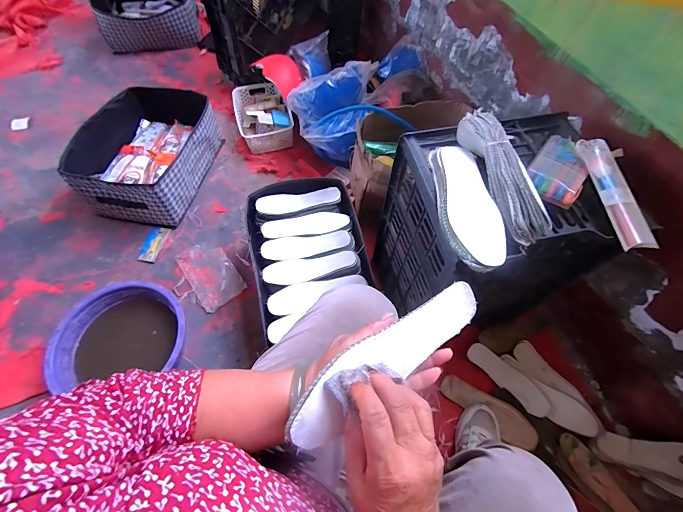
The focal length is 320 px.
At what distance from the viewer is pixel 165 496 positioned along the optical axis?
0.218m

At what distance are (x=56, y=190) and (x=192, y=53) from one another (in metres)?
0.922

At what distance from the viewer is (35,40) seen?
1470 millimetres

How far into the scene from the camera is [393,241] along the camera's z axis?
2.494ft

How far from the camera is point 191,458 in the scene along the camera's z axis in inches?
10.07

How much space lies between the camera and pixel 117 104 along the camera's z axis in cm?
101.8

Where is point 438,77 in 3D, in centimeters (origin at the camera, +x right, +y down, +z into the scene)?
(33.6, -61.8, 110.4)

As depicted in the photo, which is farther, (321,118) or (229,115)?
(229,115)

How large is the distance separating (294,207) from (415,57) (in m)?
0.736

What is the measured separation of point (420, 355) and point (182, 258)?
2.752ft

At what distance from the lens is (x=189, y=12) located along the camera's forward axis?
1427mm

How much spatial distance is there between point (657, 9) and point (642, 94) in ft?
0.405

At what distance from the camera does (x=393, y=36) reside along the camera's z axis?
4.139ft

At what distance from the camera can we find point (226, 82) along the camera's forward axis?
4.457 feet

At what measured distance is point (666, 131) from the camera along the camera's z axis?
55.4cm

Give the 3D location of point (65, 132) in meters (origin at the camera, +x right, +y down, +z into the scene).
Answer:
(-1.114, -0.501, 1.292)

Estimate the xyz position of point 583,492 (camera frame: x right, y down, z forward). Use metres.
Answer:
(0.515, 0.504, 0.683)

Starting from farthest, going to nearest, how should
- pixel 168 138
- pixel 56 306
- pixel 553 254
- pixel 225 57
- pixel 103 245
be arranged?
pixel 225 57, pixel 168 138, pixel 103 245, pixel 56 306, pixel 553 254

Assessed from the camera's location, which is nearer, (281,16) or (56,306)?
(56,306)

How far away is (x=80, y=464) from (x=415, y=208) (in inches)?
21.23

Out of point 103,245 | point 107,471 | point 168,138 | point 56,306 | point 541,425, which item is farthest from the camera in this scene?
point 168,138

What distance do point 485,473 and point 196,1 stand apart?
6.289 feet

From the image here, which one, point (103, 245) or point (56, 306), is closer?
point (56, 306)
